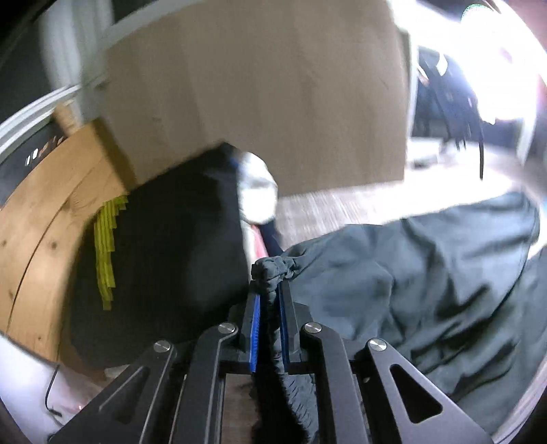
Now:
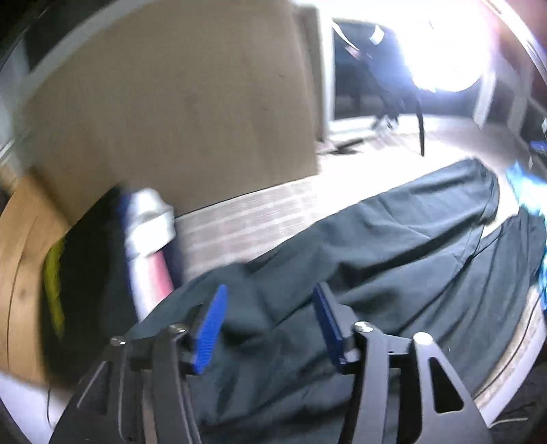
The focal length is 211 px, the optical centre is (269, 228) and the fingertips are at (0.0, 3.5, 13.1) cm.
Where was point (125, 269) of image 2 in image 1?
[237, 225]
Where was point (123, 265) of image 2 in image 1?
[234, 221]
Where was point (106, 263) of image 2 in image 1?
[211, 213]
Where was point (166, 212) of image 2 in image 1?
[272, 185]
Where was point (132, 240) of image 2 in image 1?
[243, 199]
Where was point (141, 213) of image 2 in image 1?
[250, 176]
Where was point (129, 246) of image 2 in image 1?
[241, 203]
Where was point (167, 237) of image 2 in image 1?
[272, 211]
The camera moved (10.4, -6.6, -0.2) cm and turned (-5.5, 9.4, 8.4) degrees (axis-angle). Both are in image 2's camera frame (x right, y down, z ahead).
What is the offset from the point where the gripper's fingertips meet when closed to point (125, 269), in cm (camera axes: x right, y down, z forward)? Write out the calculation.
In image 1: (237, 225)
Lens distortion: too large to triangulate
Estimated depth: about 20.9 cm
Right of the camera: about -17.6 cm
Down from the camera: about 5.0 cm
From the fingertips = (right, down, depth) - fingertips = (-17.6, 5.0, 20.9) - (0.0, 3.5, 13.1) = (-17.6, 1.5, 7.8) cm
Between the fingers? no
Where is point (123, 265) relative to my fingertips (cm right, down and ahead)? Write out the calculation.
In image 1: (234, 221)
Lens distortion: too large to triangulate
Estimated depth: about 21.0 cm
Right of the camera: about -18.0 cm
Down from the camera: about 4.6 cm
From the fingertips = (right, down, depth) - fingertips = (-18.0, 4.6, 21.0) - (0.0, 3.5, 13.1) = (-18.0, 1.1, 7.9) cm
Between the fingers? no
